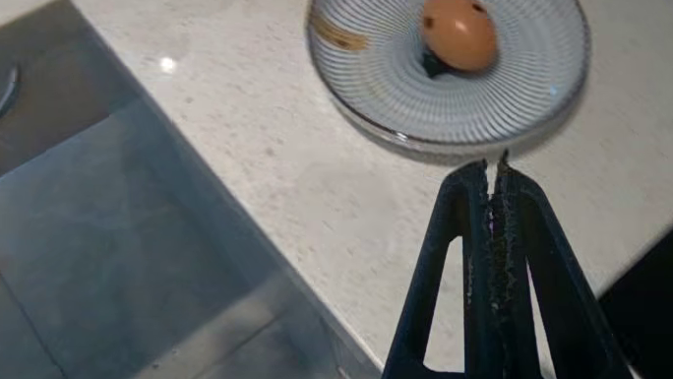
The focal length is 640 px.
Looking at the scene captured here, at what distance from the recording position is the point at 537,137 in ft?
1.325

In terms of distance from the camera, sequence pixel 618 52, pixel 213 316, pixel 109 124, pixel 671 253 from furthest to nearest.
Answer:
pixel 109 124
pixel 213 316
pixel 618 52
pixel 671 253

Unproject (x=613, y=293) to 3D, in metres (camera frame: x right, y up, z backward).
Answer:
(0.158, -0.059, -0.344)

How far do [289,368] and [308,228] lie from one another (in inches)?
33.93

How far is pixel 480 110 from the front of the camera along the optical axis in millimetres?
404

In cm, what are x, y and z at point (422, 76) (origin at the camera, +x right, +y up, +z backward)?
(5.8, 7.5, -42.1)

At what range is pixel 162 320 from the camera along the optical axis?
125.4cm

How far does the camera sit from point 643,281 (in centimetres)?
34.6

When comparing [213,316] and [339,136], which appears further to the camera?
[213,316]

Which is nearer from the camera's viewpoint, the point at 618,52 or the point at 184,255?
the point at 618,52

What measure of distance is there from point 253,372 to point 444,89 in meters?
0.900

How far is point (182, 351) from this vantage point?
4.002ft

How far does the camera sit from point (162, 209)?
1.375 metres

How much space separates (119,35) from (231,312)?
0.867 m

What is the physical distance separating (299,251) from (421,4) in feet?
0.642

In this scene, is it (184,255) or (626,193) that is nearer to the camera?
(626,193)

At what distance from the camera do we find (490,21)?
40.0cm

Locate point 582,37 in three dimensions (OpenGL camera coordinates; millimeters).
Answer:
(163, 101, -406)

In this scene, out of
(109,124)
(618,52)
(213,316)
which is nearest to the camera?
(618,52)

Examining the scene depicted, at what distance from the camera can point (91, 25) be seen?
1.526 ft

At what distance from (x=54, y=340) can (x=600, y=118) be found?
1.137 m

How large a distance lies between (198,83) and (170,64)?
0.081 ft

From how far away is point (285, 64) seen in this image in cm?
44.2
